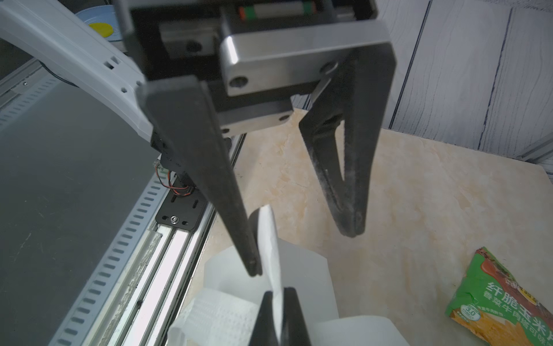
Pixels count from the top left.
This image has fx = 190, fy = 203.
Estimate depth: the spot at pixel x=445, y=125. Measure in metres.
~0.48 metres

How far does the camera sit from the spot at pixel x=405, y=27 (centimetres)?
~37 centimetres

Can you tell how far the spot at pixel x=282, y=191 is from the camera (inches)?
~15 inches

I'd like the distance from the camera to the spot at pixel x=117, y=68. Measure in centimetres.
~22 centimetres

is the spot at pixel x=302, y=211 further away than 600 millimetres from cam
no

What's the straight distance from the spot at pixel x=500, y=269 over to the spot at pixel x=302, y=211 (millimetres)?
~322 millimetres

